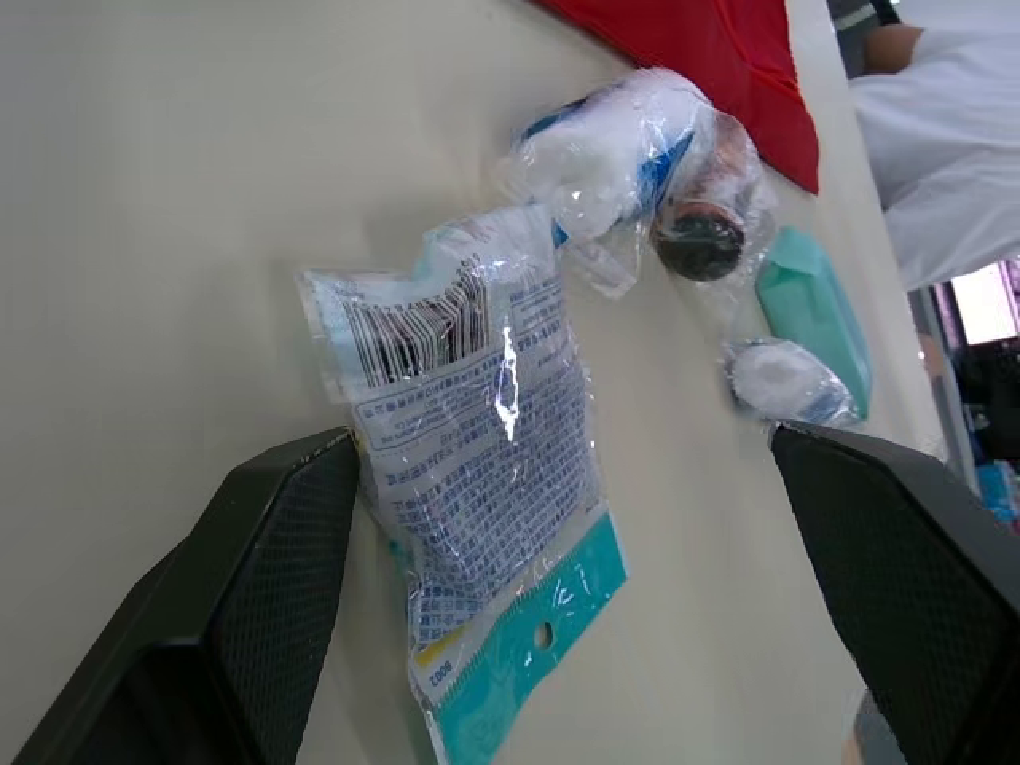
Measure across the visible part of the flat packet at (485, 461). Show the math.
Real size ≈ 8.5 cm
Edges: (424, 242), (545, 675)
Size in the image = √((545 − 424)² + (675 − 242)²) = 450 px
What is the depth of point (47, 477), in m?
0.077
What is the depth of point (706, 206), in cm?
20.7
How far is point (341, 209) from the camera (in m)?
0.120
